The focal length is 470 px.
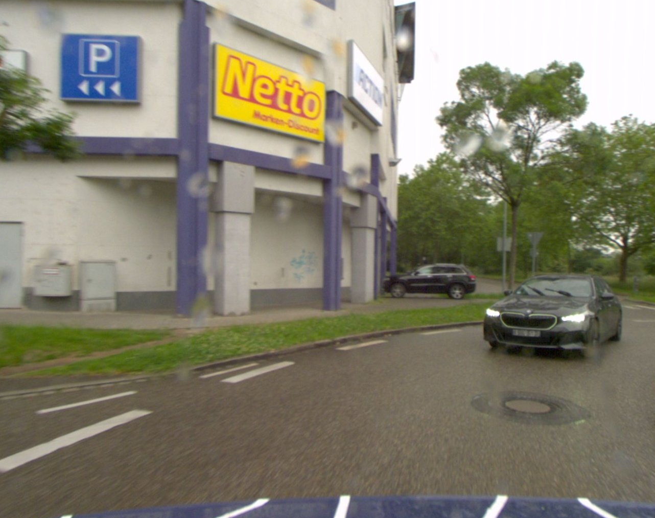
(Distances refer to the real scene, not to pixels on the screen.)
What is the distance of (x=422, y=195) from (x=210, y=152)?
40157 millimetres

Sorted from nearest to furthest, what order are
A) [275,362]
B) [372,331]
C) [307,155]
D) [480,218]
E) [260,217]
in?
[275,362] < [372,331] < [307,155] < [260,217] < [480,218]

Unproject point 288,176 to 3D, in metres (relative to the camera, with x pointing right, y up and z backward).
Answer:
(-1.12, 2.40, -13.70)

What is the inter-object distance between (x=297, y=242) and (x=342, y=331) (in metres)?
7.09

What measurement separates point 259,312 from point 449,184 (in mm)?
38854

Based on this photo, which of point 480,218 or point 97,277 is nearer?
point 97,277

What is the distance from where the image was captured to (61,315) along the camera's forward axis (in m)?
11.7

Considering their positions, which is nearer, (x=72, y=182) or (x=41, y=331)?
(x=41, y=331)

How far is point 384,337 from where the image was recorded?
1054cm

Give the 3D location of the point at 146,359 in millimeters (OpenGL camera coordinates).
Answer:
(-2889, -1615, -7555)

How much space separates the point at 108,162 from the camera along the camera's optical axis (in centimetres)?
1170

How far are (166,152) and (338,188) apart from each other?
6859mm

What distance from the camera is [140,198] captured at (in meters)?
12.8

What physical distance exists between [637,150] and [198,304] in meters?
36.7

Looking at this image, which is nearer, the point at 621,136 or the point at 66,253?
the point at 66,253

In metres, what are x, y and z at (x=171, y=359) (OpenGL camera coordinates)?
(-2.51, -1.62, -7.57)

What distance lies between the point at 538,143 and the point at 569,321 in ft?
32.6

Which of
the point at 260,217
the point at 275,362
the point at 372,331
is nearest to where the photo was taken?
the point at 275,362

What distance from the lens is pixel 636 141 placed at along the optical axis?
33535 millimetres

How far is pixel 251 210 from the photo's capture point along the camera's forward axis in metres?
12.7

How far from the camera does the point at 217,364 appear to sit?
7.51 meters

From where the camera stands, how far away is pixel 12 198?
11.7m

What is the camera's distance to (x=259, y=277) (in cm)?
1559
